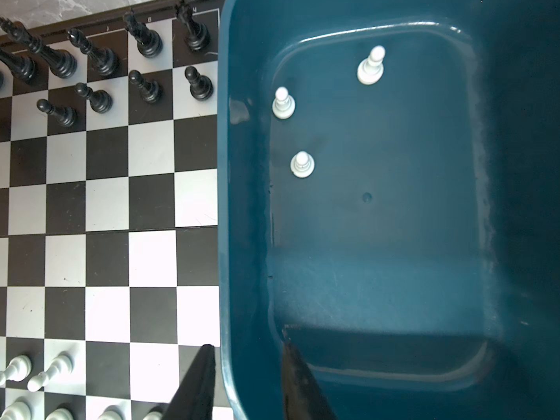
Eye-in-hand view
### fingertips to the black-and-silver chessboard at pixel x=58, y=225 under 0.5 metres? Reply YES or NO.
YES

